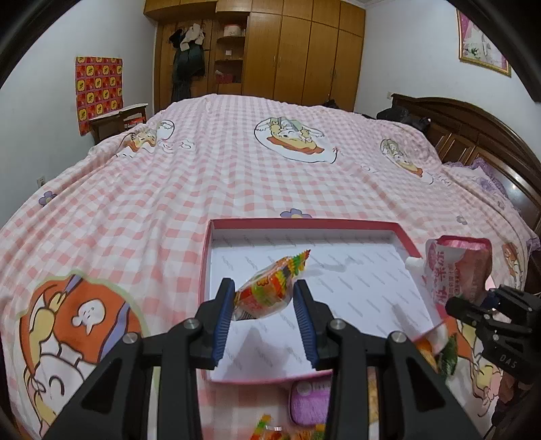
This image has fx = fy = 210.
How far is it from the spot at pixel [372, 108] over to the spot at pixel [288, 374] (millimeters)? Leave out the unit.
=> 2874
Judge whether the spot at pixel [146, 99] lies more than 1300mm away from the camera. Write 1 for yes and 0 for no.
=> 1
Where in the image do you see a candy packet, and how far from the camera (in millimeters)?
=> [271, 288], 100mm
